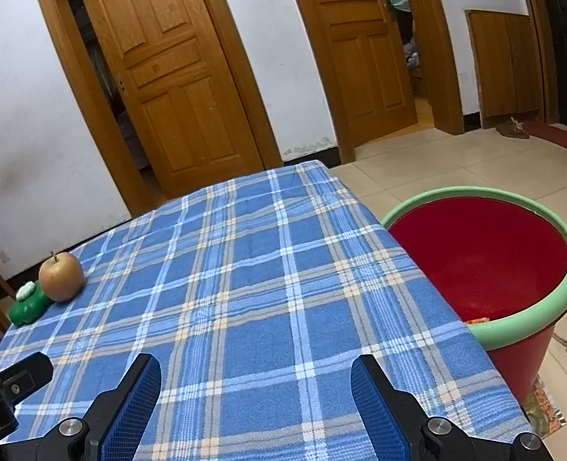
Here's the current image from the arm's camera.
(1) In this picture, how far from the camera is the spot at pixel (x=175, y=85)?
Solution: 194 centimetres
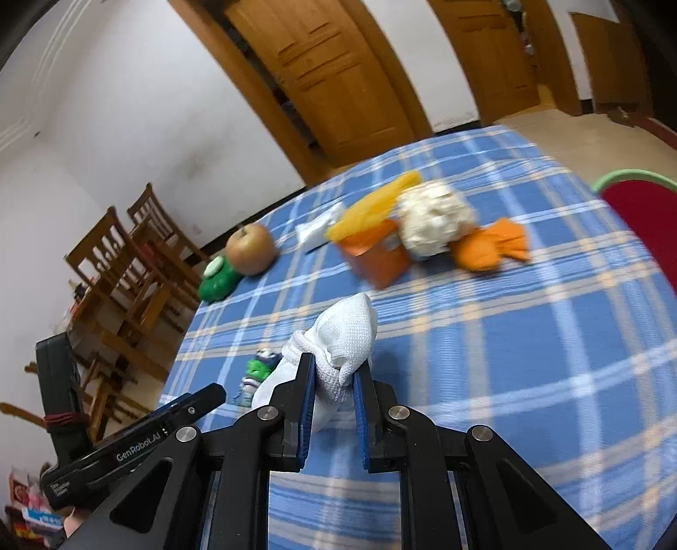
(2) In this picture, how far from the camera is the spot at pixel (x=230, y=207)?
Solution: 205 centimetres
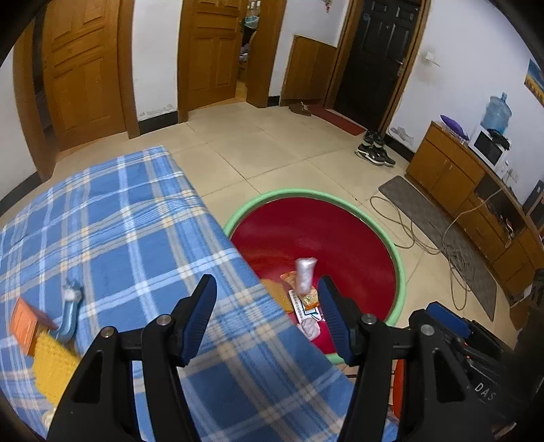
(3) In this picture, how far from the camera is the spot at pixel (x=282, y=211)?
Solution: 32 centimetres
